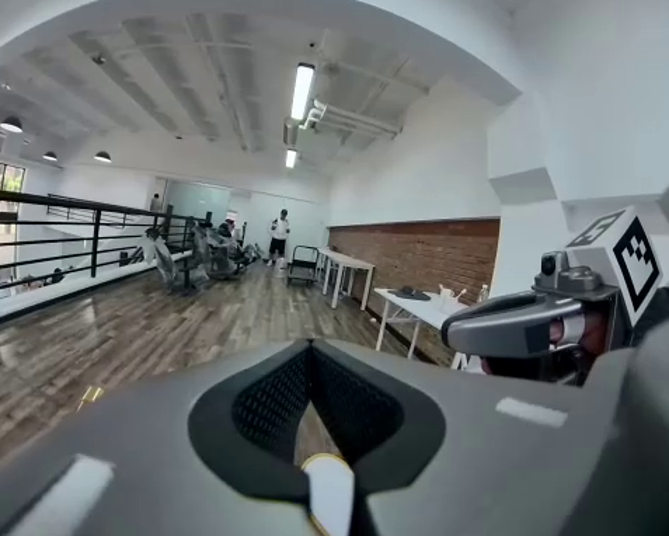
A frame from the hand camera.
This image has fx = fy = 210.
<question>Tell me which of point [272, 156] and point [233, 292] is more distant from the lens.</question>
<answer>point [272, 156]</answer>
<question>Of point [467, 100] and point [387, 242], which is a longer way from the camera?</question>
<answer>point [387, 242]</answer>
<question>Is it point [233, 150] or point [369, 191] that's closer to the camera?</question>
<answer>point [369, 191]</answer>
<question>I'd like to know the distance between point [233, 292] and point [387, 242]. I need it in m.</question>
<answer>2.43</answer>
<question>From where this photo was taken, how far away is point [303, 307], in m?</question>
<answer>3.11</answer>
<question>How far is point [233, 150] away from point [272, 156], in m?</question>
<answer>1.04</answer>
